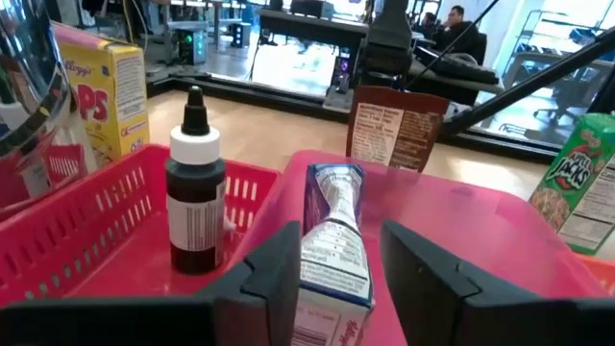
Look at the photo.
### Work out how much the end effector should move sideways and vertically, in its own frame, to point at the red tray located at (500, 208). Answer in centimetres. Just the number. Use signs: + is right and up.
(14.1, -5.3)

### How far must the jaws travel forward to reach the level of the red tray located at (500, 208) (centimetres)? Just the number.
12.7

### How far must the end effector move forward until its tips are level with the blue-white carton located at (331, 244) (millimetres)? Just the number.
22

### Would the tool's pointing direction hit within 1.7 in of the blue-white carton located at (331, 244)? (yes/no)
yes

